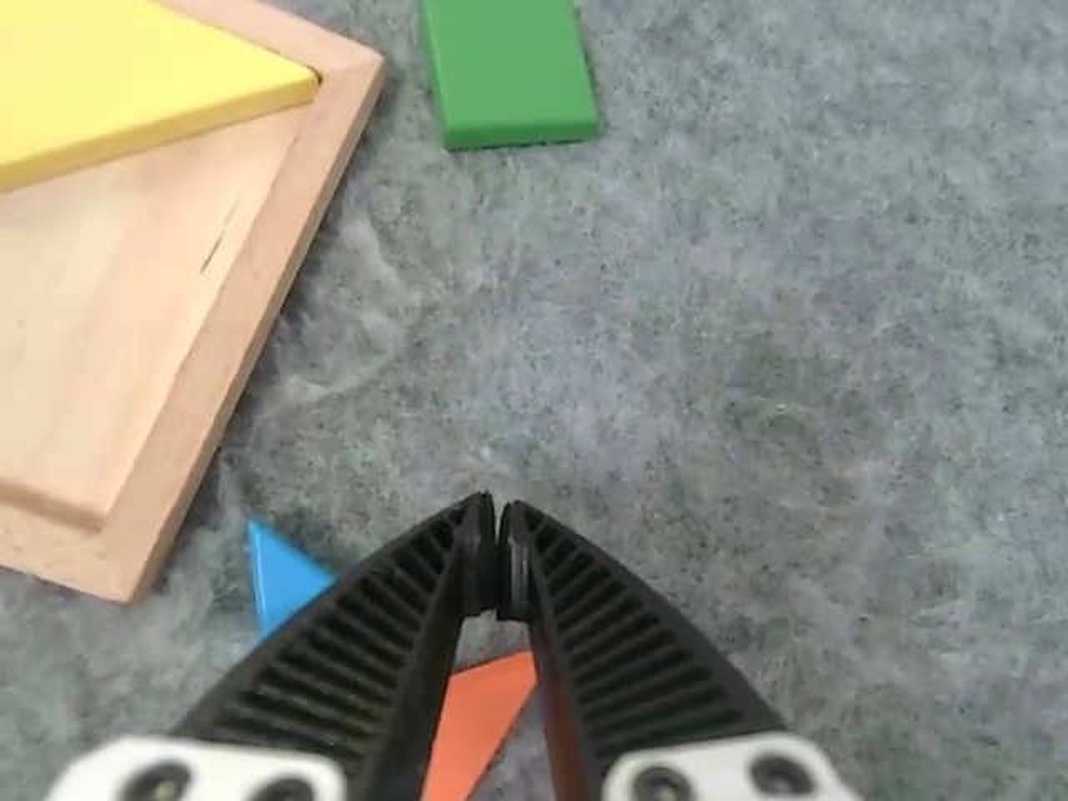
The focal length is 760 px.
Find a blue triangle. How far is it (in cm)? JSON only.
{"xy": [287, 579], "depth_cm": 13.9}
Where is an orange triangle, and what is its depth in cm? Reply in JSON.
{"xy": [488, 693], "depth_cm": 14.3}
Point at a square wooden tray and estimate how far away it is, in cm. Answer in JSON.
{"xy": [154, 259], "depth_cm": 15.3}
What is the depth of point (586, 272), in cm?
17.3
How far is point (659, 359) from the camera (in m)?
0.172
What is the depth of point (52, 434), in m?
0.143
